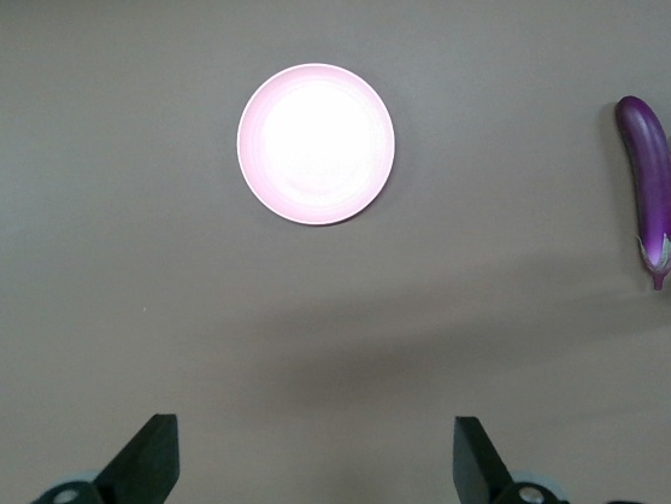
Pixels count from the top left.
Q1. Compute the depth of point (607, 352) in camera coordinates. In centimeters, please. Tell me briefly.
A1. 62.1 centimeters.

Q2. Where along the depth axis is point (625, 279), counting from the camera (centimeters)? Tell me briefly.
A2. Depth: 60.7 centimeters.

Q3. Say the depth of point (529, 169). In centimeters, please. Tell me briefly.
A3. 59.5 centimeters, roughly.

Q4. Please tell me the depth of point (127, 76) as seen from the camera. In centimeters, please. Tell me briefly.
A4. Depth: 60.8 centimeters.

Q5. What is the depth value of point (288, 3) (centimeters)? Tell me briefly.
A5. About 58.4 centimeters from the camera.

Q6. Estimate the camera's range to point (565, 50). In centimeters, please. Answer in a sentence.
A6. I'd estimate 57.3 centimeters.

